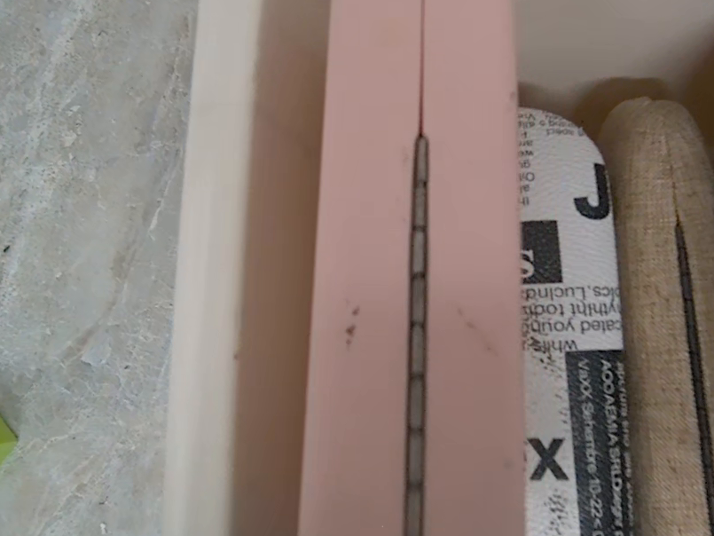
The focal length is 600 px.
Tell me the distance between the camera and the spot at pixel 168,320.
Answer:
0.301 meters
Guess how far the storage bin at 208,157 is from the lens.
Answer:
0.104 meters
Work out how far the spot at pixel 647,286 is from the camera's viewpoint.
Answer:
0.149 meters
